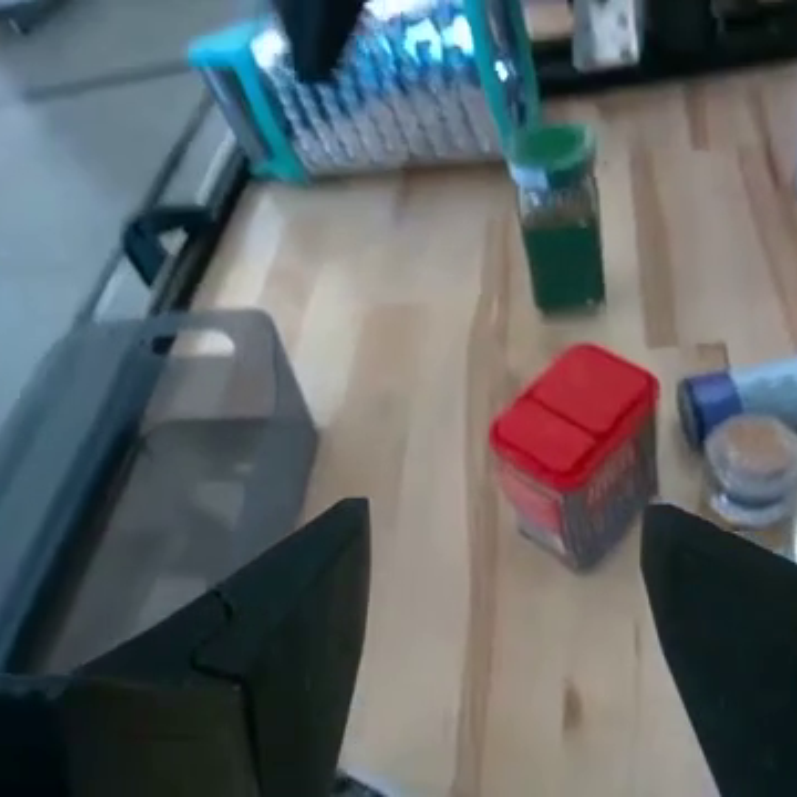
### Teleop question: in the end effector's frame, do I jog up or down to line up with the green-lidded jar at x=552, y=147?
up

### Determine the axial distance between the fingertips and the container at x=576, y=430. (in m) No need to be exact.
0.17 metres

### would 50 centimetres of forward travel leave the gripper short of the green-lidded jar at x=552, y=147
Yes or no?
no

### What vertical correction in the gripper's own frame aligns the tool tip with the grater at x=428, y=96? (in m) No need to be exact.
0.09 metres up

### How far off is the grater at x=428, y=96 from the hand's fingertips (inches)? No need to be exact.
17 inches

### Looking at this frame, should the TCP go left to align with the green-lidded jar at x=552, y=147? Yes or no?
no

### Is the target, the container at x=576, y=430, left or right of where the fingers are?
right

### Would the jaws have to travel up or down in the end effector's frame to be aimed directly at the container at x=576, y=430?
down

